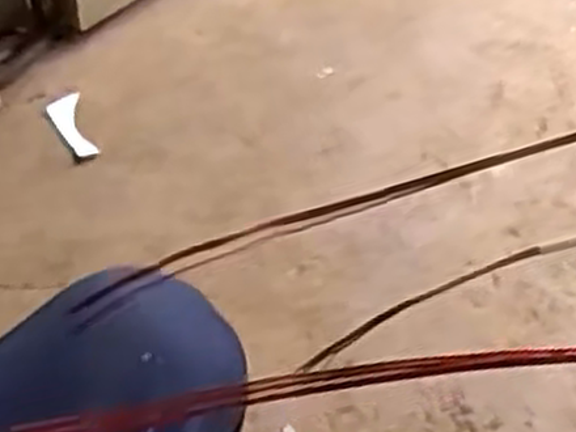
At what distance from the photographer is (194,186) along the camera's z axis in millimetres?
1100

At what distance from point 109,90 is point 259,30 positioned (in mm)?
199

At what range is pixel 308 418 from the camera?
93.7 centimetres

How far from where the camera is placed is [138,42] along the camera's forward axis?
3.943 ft

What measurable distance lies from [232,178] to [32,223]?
8.62 inches

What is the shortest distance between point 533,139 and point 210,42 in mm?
385

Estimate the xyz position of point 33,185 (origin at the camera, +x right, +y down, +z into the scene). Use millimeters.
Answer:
(-274, -33, 1086)

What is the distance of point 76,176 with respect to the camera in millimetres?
1096

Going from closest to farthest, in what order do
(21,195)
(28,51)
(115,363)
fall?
(115,363), (21,195), (28,51)

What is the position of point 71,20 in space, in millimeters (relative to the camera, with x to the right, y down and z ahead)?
(-258, -233, 1206)

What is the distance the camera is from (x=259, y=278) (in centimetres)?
103.5

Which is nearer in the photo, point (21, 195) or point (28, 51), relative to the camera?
point (21, 195)

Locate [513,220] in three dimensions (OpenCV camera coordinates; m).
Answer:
(0.236, 0.005, 1.088)

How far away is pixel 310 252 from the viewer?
3.423 ft

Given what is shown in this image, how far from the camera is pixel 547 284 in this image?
1.04m

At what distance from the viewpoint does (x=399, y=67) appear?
1209 millimetres

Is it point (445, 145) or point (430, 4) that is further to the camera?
point (430, 4)

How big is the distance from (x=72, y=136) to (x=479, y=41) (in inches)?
19.33

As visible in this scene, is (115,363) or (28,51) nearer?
(115,363)

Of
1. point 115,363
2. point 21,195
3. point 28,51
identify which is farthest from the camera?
point 28,51

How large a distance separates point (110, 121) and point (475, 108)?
16.15 inches

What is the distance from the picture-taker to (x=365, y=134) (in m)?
1.14

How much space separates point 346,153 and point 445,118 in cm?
12.2
